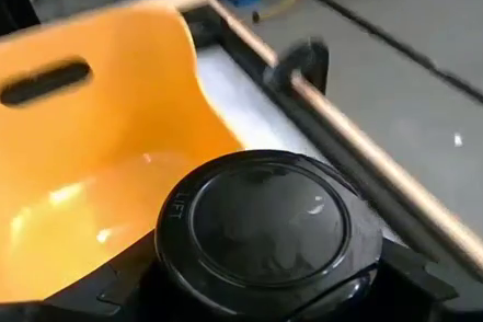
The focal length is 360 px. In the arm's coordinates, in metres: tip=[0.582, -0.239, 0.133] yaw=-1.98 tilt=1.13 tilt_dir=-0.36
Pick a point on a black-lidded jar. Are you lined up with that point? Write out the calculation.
Black-lidded jar: at (265, 236)
Where the gripper would land, going straight down: (261, 230)
Gap right in the picture ≈ 0.000 m
Gap up in the picture ≈ -0.021 m
Picture right, in the arm's axes = (cos(yaw), sin(yaw)) = (cos(-1.98), sin(-1.98)) = (-0.398, -0.917)
Picture up, in the arm's axes = (-sin(yaw), cos(yaw)) = (0.917, -0.398)
Move = gap right × picture right + gap up × picture up = 0.000 × (-0.398, -0.917) + (-0.021) × (0.917, -0.398) = (-0.019, 0.008) m
Goal = tip + move = (0.582, -0.239) + (-0.019, 0.008) = (0.563, -0.231) m
Distance to move = √((-0.019)² + 0.008²) = 0.021 m
Lined up (within 0.02 m)? 0.021 ≥ 0.02, so no
